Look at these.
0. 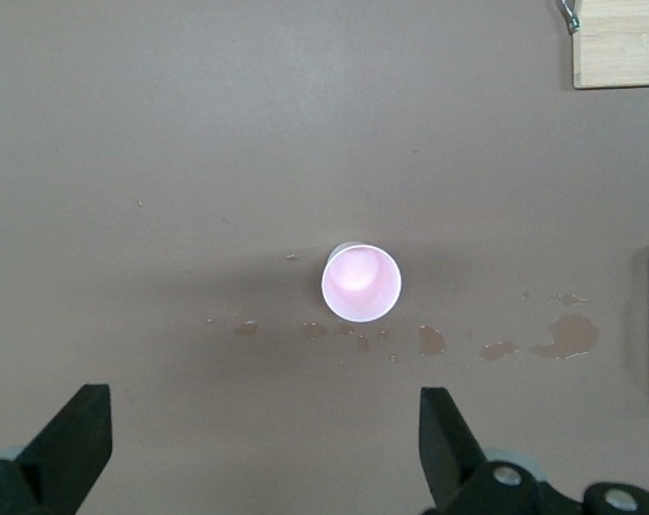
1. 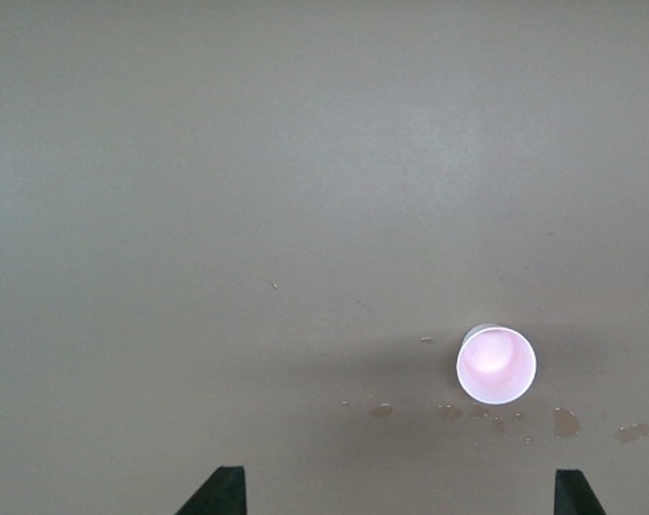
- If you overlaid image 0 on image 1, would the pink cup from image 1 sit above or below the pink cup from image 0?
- Below.
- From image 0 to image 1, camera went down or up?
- Up.
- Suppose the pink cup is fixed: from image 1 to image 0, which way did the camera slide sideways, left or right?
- Right.
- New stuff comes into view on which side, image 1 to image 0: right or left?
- Right.
